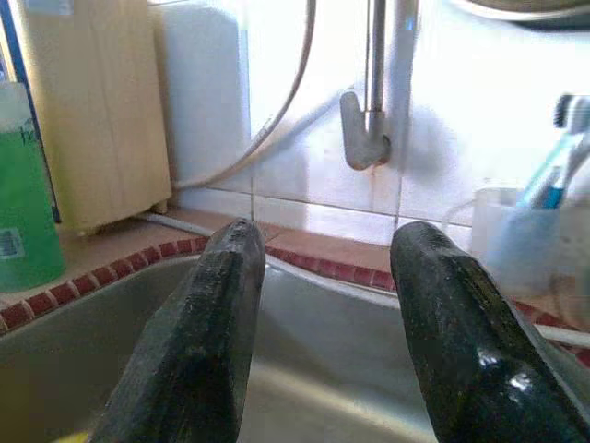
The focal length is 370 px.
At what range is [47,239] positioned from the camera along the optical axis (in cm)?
32.3

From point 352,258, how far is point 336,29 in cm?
23.2

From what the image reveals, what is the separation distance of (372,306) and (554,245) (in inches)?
5.90

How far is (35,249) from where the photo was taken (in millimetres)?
313

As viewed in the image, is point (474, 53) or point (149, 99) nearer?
point (474, 53)

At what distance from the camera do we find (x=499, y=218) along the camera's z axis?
0.957 feet

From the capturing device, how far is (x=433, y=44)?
1.098ft

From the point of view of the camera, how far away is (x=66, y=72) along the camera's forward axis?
353 millimetres

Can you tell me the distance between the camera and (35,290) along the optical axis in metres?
0.32

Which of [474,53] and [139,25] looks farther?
[139,25]

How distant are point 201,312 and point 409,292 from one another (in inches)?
1.90

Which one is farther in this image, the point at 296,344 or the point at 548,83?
the point at 296,344

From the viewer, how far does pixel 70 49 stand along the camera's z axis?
1.157 feet

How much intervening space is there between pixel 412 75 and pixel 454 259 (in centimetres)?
32.0

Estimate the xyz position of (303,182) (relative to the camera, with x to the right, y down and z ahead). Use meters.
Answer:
(0.012, -0.042, 0.438)

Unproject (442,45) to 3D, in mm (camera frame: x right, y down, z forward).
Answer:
(134, -155, 332)

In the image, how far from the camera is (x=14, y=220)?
11.73 inches
